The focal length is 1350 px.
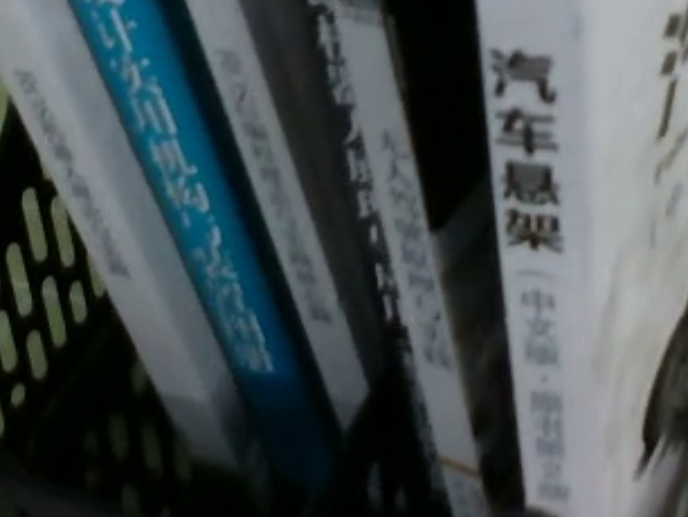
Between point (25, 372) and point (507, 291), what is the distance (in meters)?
0.27

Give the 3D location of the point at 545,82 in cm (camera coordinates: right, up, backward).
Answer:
(2.5, 2.2, -17.3)

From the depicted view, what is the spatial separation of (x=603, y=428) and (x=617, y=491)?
0.02 meters

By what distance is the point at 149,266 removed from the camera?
30.7cm

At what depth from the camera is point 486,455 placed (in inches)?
10.81

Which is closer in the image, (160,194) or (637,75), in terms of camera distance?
(637,75)

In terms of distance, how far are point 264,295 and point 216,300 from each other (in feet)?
0.04

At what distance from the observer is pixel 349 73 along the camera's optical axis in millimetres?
203

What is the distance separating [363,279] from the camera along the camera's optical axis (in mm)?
316

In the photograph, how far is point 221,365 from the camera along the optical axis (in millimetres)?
338

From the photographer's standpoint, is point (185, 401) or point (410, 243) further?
point (185, 401)

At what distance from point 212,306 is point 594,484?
0.12 metres

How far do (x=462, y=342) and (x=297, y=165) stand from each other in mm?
57

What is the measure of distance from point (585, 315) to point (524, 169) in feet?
0.10

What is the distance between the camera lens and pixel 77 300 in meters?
0.46

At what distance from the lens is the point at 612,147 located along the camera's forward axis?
7.37 inches

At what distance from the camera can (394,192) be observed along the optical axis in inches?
8.68

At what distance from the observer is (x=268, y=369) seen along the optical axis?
0.33 m

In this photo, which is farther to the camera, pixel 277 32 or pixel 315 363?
pixel 315 363

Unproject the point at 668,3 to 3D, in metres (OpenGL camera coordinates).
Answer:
(0.044, 0.035, -0.192)

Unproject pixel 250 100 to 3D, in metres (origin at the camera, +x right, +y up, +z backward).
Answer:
(-0.018, 0.032, -0.269)

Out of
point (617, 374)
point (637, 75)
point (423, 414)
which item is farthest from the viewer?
point (423, 414)

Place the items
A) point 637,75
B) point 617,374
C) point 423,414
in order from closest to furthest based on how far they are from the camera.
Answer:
point 637,75 < point 617,374 < point 423,414
